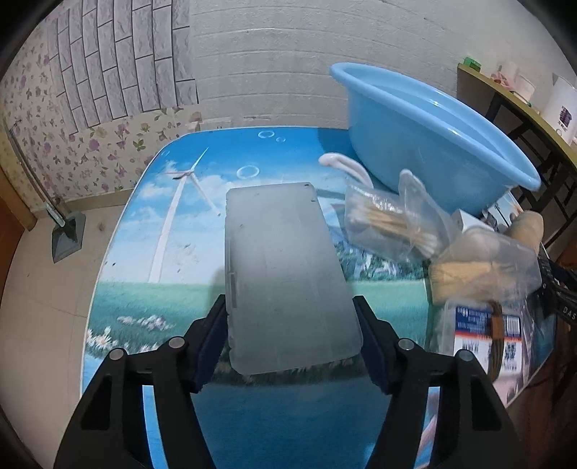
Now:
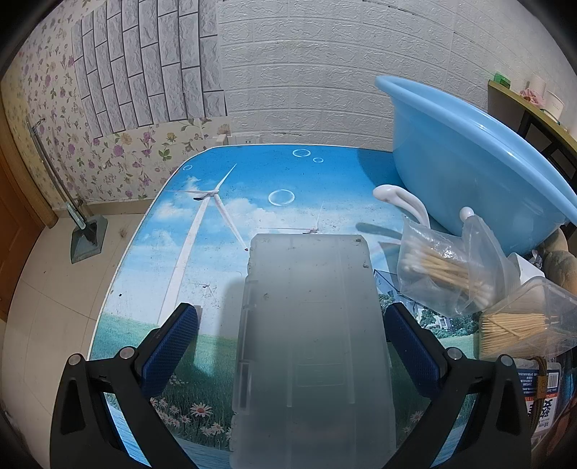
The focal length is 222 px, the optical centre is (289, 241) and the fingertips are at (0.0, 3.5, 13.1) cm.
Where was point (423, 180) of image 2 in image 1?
[374, 153]
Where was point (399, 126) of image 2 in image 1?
[350, 107]
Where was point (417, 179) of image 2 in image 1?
[369, 152]
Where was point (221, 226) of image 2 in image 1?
[198, 198]
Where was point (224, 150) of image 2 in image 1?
[197, 136]
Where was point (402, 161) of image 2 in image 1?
[355, 137]
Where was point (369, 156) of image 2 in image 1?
[328, 134]
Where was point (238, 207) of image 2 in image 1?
[211, 182]
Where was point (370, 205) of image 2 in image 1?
[325, 175]
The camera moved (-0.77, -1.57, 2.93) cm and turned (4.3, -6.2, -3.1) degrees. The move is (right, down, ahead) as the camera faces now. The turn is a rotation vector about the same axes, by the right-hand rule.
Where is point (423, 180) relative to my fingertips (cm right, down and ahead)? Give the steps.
Match in image 1: (374, 153)
Lens distortion: too large to triangulate
Estimated depth ≈ 14.5 cm
Right of the camera ≈ 10.4 cm
Down from the camera ≈ -4.7 cm
Offset = (right, down, depth) − fingertips = (10.4, -4.7, 14.5) − (0.0, 3.5, 13.1) = (10.4, -8.2, 1.4) cm
Would closing now pinch that exact spot? no
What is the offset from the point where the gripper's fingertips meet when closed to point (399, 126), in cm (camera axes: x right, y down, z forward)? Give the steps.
Match in image 1: (350, 107)
Lens distortion: too large to triangulate
Estimated depth ≈ 15.5 cm
Right of the camera ≈ 9.4 cm
Down from the camera ≈ -9.9 cm
Offset = (right, down, depth) − fingertips = (9.4, -9.9, 15.5) − (0.0, 3.5, 13.1) = (9.4, -13.4, 2.4) cm
Would closing now pinch that exact spot? no
